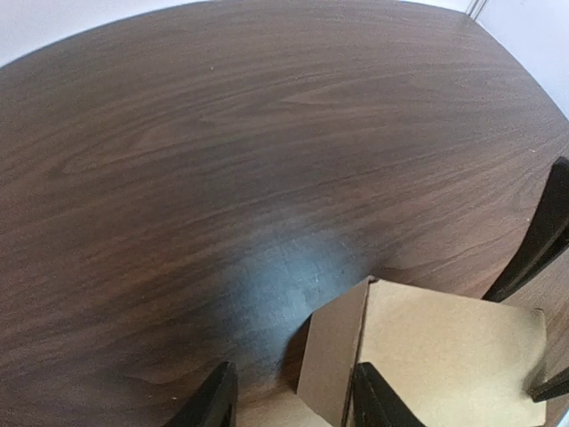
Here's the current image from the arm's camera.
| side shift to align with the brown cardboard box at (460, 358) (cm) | right 7 |
